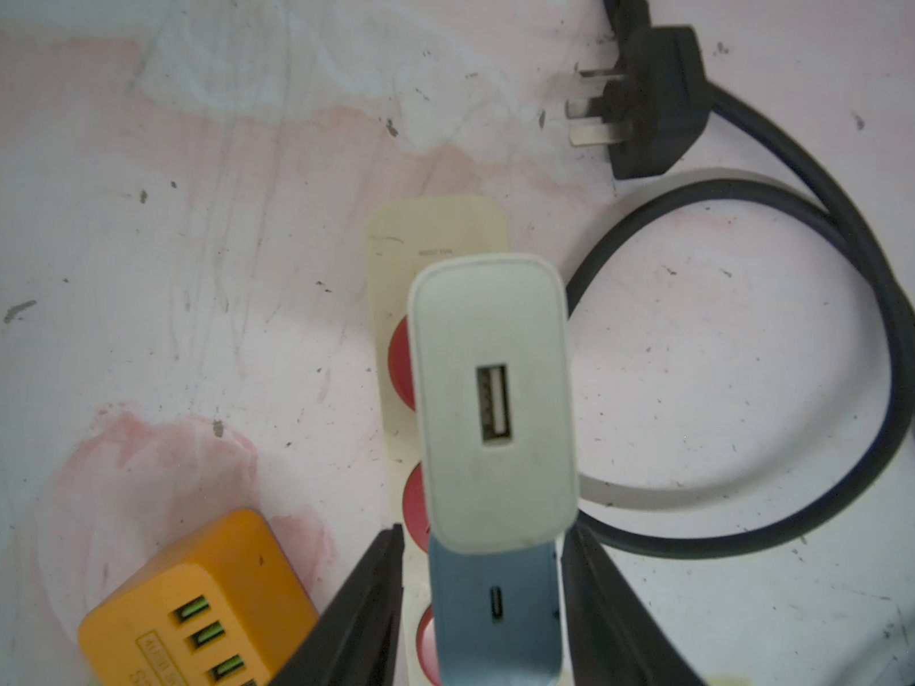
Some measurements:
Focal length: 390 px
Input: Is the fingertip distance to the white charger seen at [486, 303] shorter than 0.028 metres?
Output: No.
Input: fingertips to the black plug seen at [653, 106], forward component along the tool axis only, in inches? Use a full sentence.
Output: The forward distance from the fingertips along the gripper's pointing direction to the black plug seen at [653, 106] is 2.5 inches.
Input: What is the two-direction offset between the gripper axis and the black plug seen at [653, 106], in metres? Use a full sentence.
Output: It's 0.049 metres to the right and 0.093 metres up in the gripper's frame.
